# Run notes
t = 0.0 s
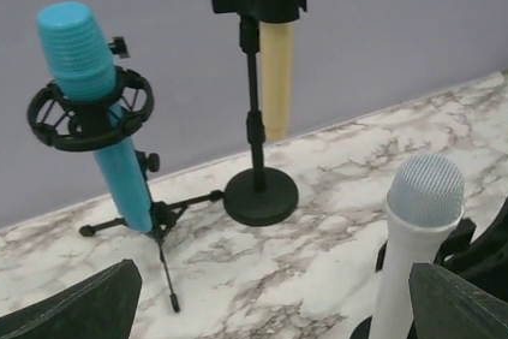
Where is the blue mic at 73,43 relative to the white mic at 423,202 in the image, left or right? left
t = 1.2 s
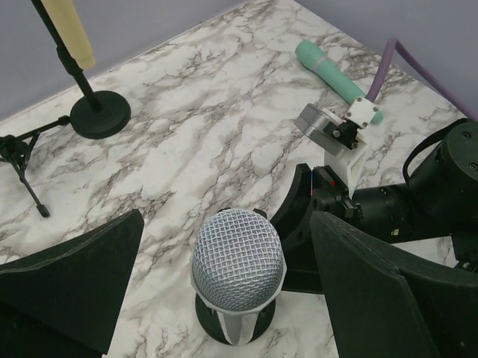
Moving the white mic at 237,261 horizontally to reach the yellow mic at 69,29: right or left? left
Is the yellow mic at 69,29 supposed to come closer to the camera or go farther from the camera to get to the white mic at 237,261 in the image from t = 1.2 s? closer
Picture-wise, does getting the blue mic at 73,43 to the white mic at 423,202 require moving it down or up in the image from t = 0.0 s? down
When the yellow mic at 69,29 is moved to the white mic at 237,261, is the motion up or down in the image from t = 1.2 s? down
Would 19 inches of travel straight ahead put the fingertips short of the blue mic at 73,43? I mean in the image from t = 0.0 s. no
